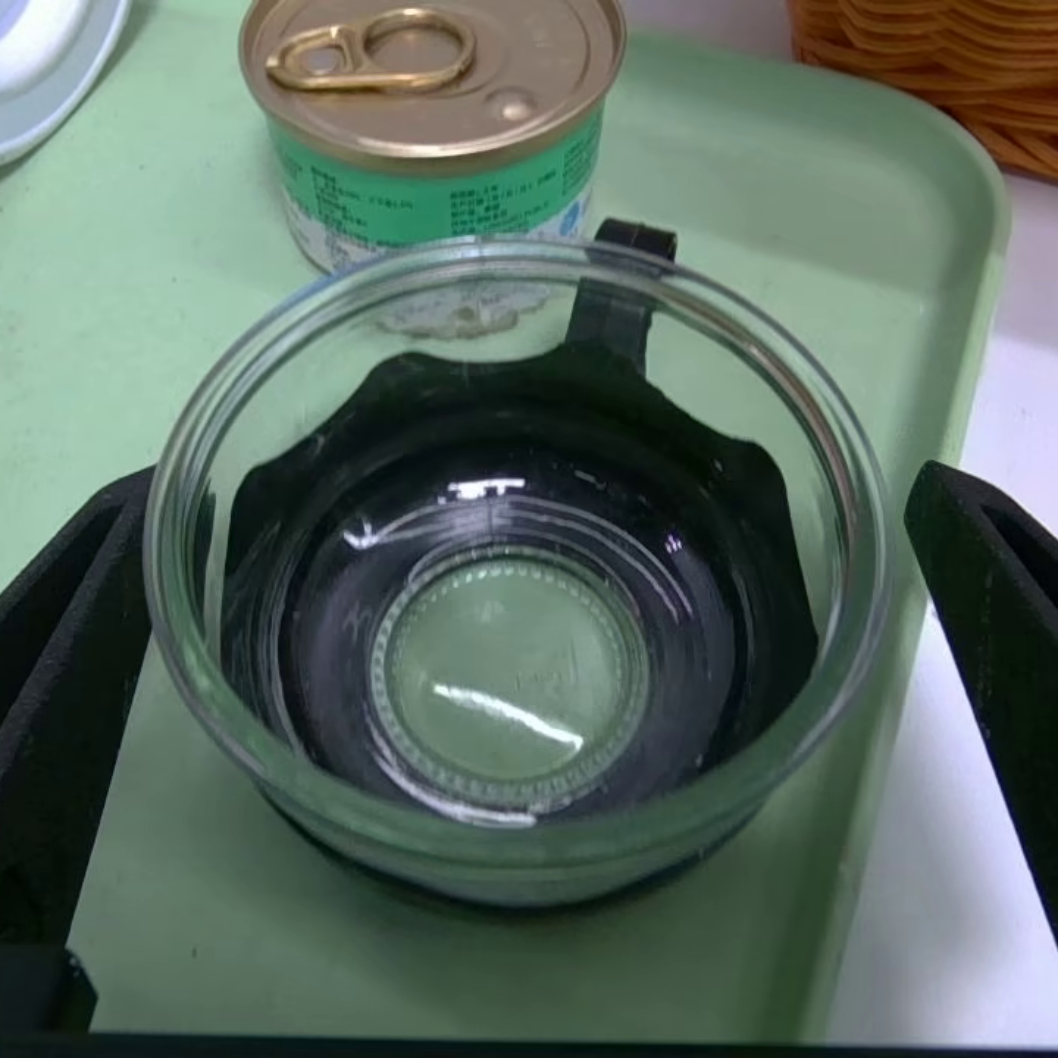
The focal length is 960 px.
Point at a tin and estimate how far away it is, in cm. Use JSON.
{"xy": [434, 124], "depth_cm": 15.4}
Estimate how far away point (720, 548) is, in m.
0.131
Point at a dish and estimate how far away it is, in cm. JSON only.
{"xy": [516, 588], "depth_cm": 14.0}
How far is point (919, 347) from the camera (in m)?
0.178
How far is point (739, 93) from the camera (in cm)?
20.5
